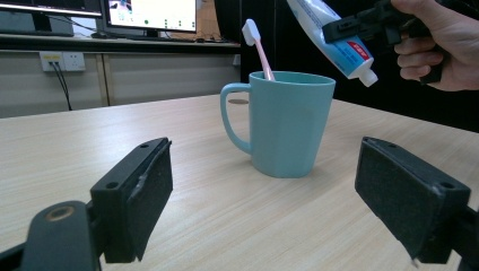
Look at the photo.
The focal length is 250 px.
1. please estimate depth for the tube at <346, 53>
In inches, please. A rough figure will do. Answer in a sentence.
The tube at <346, 53> sits 12 inches from the camera.
2. how wide the mug at <289, 99> is (inches)? A rough figure will do. Answer in a sentence.
The estimated width of the mug at <289, 99> is 4 inches.
3. Can you tell me which is farther away, the mug at <289, 99> or the monitor at <154, 16>? Answer in a sentence.
In this photo, of the mug at <289, 99> and the monitor at <154, 16>, the more distant one is the monitor.
